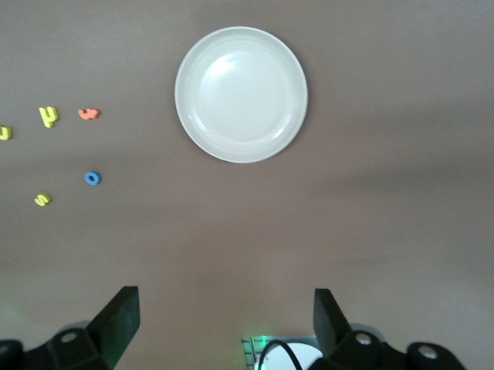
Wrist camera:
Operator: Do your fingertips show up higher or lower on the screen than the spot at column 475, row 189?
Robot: In the frame, the fingertips appear lower than the spot at column 475, row 189.
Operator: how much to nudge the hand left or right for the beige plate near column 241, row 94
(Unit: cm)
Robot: Close to 0.3 centimeters right.
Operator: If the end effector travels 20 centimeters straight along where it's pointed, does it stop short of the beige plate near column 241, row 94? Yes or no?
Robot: yes
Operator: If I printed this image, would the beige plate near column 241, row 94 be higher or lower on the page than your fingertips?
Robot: The beige plate near column 241, row 94 is higher in the image.
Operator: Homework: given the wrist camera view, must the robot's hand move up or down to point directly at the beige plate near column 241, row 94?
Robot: Camera frame says up.
